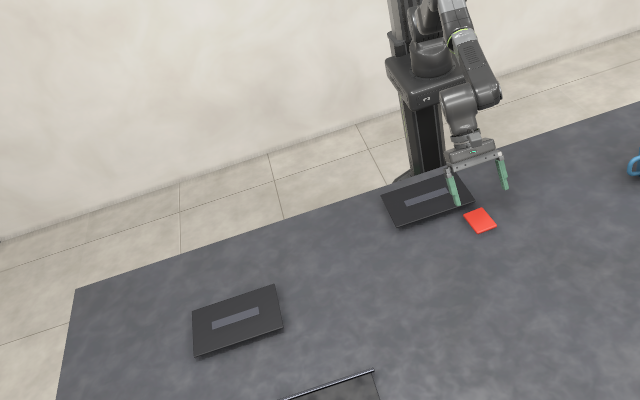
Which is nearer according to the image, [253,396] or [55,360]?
[253,396]

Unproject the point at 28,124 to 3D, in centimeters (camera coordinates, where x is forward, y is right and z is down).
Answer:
(303.0, -163.3, -42.3)

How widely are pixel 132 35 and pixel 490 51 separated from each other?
212.1cm

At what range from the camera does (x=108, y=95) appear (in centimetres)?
302.5

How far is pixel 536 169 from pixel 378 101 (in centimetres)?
205.1

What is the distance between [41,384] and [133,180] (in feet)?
4.328

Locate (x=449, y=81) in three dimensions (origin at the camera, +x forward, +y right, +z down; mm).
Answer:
(1887, 452, -414)

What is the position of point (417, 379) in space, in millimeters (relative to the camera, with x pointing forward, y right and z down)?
(1100, 198, 365)

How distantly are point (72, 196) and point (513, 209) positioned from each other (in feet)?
9.372

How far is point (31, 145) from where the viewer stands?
311.1 cm

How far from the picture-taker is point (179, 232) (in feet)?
10.217

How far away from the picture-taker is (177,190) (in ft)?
11.234

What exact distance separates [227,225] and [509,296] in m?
2.092

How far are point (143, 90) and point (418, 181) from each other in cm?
205.8

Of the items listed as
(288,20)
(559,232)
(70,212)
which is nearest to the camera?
(559,232)

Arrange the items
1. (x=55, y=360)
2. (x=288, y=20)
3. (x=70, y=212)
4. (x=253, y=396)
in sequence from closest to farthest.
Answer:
(x=253, y=396) < (x=55, y=360) < (x=288, y=20) < (x=70, y=212)

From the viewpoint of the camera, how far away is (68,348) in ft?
4.553

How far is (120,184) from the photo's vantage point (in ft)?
11.148

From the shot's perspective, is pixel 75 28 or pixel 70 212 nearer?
pixel 75 28

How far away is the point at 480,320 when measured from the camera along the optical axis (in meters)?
1.165

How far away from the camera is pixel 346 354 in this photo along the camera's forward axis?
1.182 meters

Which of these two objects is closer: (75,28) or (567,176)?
(567,176)

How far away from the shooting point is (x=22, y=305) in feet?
9.756
